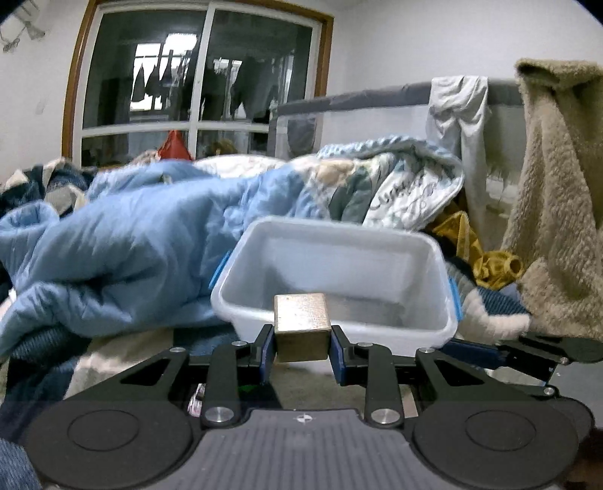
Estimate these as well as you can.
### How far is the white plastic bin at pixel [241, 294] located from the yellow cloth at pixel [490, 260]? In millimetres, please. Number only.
456

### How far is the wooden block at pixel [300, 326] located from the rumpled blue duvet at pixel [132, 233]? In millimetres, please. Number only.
288

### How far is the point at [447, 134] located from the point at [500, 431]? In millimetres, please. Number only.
678

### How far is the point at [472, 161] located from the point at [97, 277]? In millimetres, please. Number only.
737

